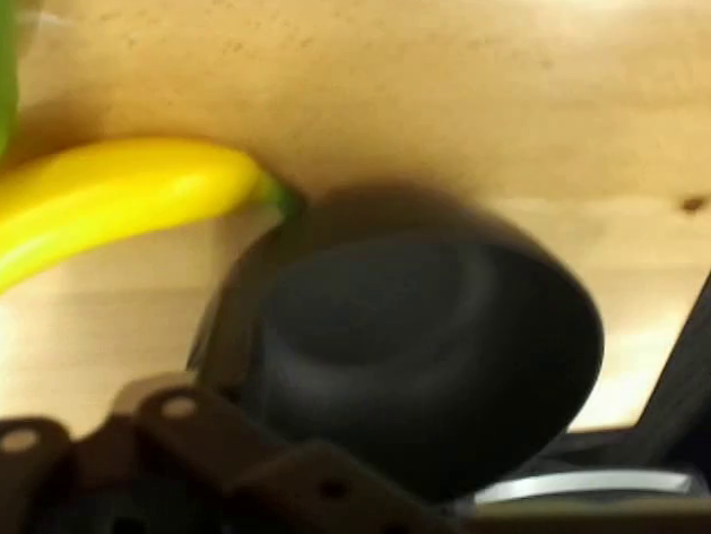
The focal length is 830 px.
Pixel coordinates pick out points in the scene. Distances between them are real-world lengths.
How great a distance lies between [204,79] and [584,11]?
0.486ft

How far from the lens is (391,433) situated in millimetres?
401

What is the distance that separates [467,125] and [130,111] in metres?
0.133

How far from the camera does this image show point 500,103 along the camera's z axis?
13.39 inches

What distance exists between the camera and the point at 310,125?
0.329 meters

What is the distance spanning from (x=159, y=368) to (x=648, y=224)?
240 mm

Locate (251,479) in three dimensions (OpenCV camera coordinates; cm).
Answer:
(-1.1, 2.3, 8.9)

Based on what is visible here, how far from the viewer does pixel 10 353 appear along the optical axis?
36.5 centimetres

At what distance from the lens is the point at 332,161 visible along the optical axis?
13.46 inches

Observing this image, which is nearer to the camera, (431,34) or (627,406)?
(431,34)

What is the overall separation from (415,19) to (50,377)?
22.3 cm

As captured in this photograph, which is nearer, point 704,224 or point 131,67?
point 131,67

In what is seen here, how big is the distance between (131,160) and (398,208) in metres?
0.099

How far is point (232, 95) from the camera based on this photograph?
316 mm

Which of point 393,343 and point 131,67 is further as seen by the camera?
point 393,343

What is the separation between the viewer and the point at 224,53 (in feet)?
0.999

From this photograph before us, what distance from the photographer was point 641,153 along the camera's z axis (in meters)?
0.370

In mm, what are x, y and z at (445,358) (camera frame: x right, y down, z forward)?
(44, 45, 403)

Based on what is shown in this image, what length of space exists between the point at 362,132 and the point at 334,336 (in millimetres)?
102

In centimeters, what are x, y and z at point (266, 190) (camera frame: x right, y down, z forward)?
(-3.5, -3.0, 33.0)

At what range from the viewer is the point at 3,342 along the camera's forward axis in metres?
0.361
